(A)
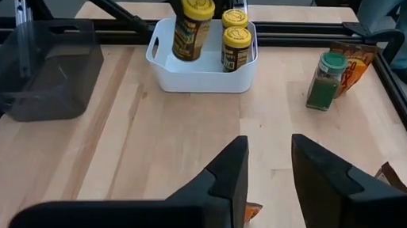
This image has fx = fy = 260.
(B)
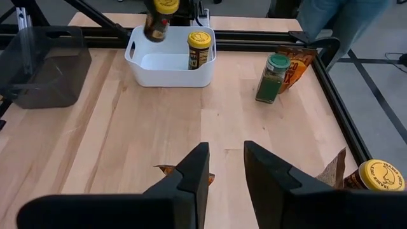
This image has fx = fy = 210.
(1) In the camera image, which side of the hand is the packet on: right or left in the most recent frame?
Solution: right
